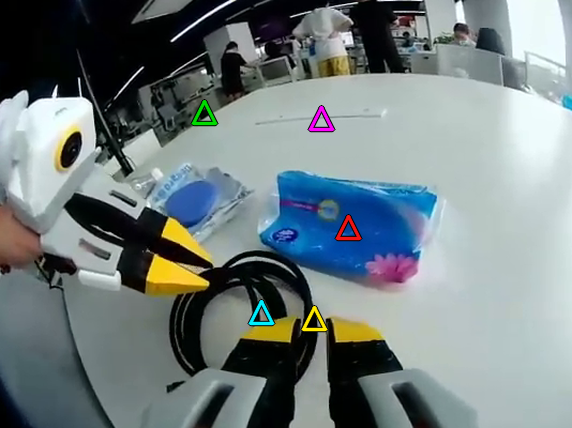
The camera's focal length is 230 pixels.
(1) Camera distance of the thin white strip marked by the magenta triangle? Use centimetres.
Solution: 42.5
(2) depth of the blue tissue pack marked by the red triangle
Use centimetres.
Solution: 17.3
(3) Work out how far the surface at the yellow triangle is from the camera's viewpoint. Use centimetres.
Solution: 13.5
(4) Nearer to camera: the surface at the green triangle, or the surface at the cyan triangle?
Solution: surface at the cyan triangle
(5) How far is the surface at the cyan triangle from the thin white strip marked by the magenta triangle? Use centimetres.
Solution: 39.1
